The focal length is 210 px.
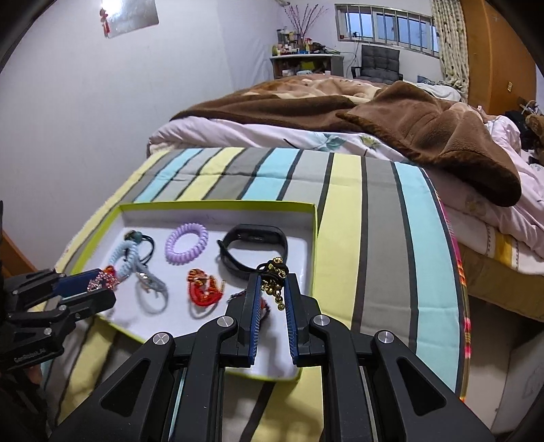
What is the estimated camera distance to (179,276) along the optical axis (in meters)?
0.190

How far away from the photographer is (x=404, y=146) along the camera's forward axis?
0.366 meters

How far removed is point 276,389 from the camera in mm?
115

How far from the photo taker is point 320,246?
197mm

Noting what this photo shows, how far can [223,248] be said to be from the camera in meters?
0.184

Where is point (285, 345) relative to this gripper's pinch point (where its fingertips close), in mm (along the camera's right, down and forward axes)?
(10, 50, 9)

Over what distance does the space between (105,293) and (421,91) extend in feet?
2.696

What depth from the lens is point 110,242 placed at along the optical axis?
23.5 cm

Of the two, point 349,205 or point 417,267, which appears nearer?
point 417,267

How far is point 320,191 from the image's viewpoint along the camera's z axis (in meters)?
0.253

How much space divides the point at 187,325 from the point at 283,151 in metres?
0.293

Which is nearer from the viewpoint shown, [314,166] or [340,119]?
[314,166]

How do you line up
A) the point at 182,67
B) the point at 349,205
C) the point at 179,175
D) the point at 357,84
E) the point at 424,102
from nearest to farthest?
1. the point at 349,205
2. the point at 179,175
3. the point at 424,102
4. the point at 357,84
5. the point at 182,67

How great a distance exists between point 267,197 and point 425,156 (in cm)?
35.1

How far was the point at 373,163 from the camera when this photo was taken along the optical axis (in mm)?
286

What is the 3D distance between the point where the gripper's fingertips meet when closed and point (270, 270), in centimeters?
1.0

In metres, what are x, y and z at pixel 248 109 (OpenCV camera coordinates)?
(-0.075, -0.397, 0.614)

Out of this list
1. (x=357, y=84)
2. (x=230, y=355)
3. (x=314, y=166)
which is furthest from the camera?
(x=357, y=84)

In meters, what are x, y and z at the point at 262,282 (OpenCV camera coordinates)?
(-0.005, 0.034, 0.131)

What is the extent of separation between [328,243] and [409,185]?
0.159 metres

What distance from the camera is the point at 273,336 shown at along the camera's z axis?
0.472ft

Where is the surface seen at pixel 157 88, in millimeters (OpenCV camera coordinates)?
(-750, -927, 1008)

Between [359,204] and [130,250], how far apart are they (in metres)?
0.272

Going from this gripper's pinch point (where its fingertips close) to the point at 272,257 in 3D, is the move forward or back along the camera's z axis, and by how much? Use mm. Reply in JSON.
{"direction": "forward", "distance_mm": 64}

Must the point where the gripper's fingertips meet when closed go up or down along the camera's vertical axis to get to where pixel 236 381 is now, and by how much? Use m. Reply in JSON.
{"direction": "down", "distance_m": 0.076}

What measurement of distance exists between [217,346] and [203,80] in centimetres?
178.2

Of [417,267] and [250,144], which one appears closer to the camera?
[417,267]
